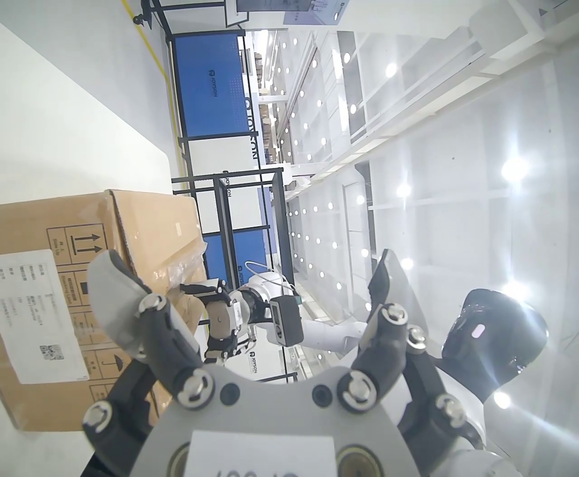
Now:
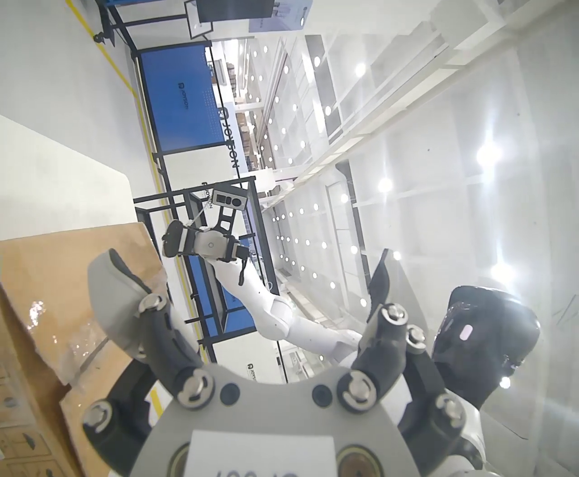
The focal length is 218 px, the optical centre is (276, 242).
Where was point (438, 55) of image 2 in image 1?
[472, 62]
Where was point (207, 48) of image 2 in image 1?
[240, 37]
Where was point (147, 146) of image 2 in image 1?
[174, 130]
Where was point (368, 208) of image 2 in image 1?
[384, 212]
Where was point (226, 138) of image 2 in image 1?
[249, 129]
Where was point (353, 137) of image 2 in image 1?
[376, 139]
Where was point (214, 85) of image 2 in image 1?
[244, 74]
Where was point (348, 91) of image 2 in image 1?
[376, 90]
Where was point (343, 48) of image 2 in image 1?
[375, 47]
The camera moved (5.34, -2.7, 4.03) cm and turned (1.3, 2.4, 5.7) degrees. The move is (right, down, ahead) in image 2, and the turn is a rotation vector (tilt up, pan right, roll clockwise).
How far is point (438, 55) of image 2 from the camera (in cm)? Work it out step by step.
Same point in image 1: (472, 62)
Lens distortion: too large to triangulate
Depth by eye ~ 293.6 cm
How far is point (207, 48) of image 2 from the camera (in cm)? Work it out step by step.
Same point in image 1: (240, 37)
Lens distortion: too large to triangulate
Depth by eye ~ 288.7 cm
